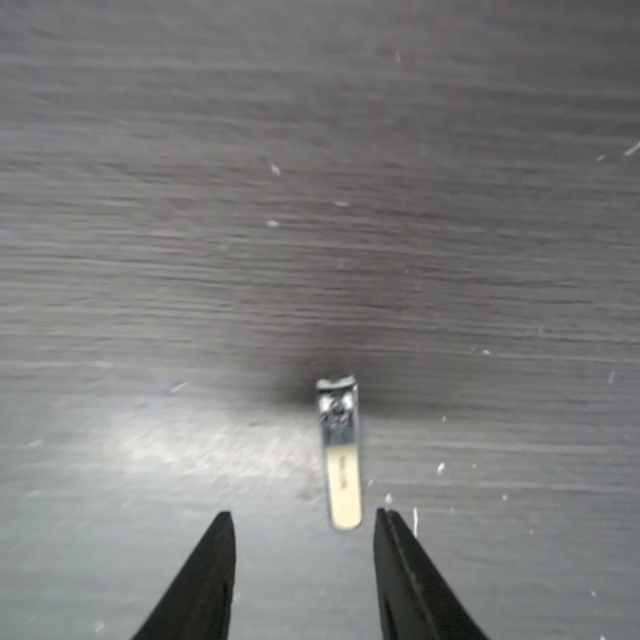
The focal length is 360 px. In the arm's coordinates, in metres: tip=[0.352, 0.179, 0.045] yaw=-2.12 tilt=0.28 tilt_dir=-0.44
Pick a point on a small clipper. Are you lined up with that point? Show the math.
Small clipper: pixel (337, 392)
Going straight down, the gripper lands at: (324, 460)
Gap right in the picture ≈ 0.003 m
Gap up in the picture ≈ 0.023 m
Picture right, in the arm's axes = (cos(yaw), sin(yaw)) = (cos(-2.12), sin(-2.12)) = (-0.522, -0.853)
Picture up, in the arm's axes = (-sin(yaw), cos(yaw)) = (0.853, -0.522)
Move = gap right × picture right + gap up × picture up = 0.003 × (-0.522, -0.853) + 0.023 × (0.853, -0.522) = (0.018, -0.015) m
Target = tip + move = (0.352, 0.179) + (0.018, -0.015) = (0.370, 0.164) m
Distance to move = √(0.018² + (-0.015)²) = 0.023 m
Lined up (within 0.02 m)? 0.023 ≥ 0.02, so no
